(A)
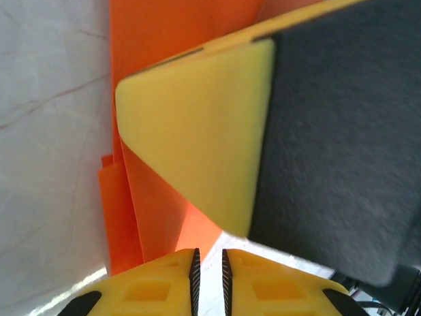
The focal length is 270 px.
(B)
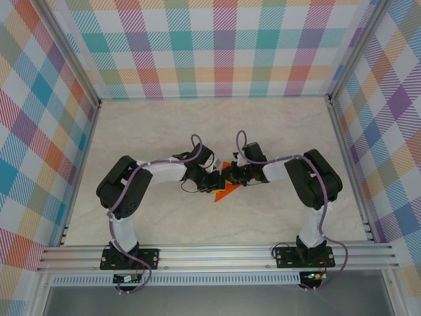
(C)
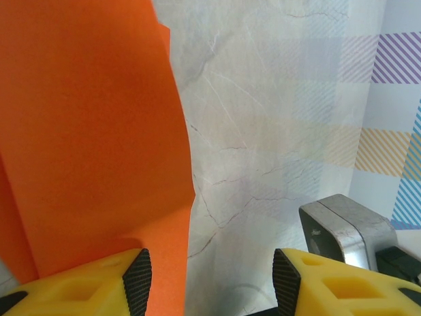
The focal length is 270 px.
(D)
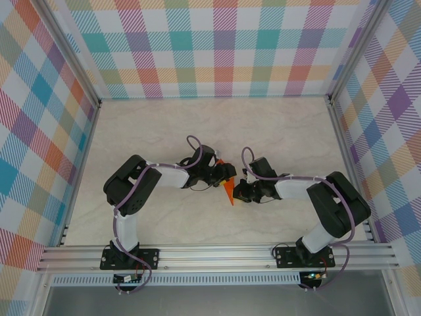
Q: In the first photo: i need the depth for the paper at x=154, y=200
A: I'd estimate 9.1 cm.
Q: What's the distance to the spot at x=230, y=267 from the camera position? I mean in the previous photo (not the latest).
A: Maybe 16.2 cm.
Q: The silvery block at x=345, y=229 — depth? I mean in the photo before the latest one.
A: Maybe 10.8 cm.
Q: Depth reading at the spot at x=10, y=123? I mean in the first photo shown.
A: That's 5.7 cm.
